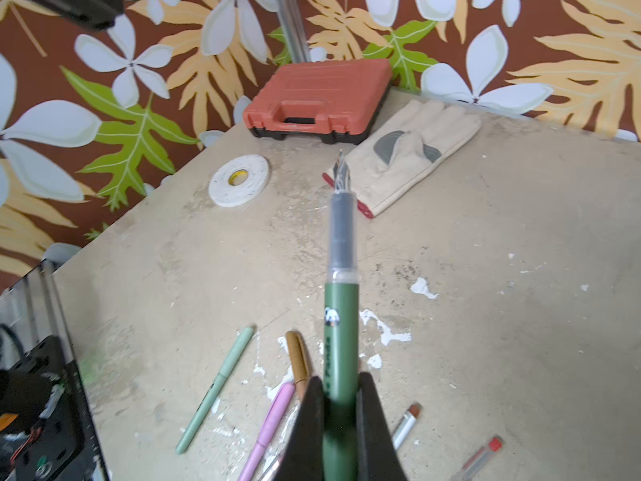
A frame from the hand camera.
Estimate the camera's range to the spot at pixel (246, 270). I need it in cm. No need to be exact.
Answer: roughly 41 centimeters
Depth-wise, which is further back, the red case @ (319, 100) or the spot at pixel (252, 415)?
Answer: the red case @ (319, 100)
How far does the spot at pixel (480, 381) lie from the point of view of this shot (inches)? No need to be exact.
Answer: roughly 10 inches
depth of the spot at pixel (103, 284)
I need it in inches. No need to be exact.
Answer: roughly 19 inches
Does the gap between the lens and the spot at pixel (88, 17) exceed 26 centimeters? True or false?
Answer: false
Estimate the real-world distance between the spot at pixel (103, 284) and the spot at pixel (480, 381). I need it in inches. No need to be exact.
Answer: roughly 23 inches
